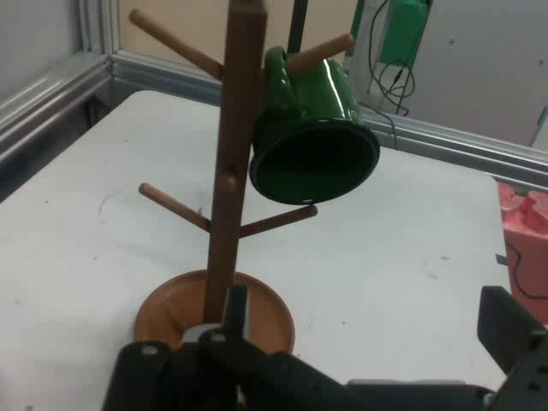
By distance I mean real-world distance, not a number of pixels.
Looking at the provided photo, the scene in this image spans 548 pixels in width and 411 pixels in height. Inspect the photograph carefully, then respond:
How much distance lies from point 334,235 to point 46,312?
341mm

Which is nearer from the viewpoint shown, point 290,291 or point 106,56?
point 290,291

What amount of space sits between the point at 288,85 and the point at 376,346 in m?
0.310

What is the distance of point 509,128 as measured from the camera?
46.72 inches

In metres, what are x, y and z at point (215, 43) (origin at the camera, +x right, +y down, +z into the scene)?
(-0.129, -0.354, 1.137)

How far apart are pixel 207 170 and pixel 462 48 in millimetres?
690

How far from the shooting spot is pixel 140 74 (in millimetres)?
1098

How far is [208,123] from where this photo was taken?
0.844 m

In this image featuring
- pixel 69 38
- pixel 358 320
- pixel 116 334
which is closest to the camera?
pixel 116 334

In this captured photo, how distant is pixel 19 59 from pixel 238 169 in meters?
0.729

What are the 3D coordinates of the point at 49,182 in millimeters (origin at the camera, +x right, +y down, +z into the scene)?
(-288, -28, 667)

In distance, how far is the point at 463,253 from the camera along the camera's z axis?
2.179 ft

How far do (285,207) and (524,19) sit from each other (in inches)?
28.25

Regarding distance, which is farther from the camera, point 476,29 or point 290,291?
point 476,29

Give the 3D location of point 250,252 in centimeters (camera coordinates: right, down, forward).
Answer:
(-2.9, 5.6, 61.5)

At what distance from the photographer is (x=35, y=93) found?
0.919 m

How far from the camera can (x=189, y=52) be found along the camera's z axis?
31.2 cm

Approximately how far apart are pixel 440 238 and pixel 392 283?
0.123m

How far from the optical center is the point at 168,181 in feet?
2.310

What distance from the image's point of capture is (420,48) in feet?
3.761

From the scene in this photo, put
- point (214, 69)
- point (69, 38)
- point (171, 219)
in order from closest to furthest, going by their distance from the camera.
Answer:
point (214, 69), point (171, 219), point (69, 38)

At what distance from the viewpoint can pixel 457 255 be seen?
658mm
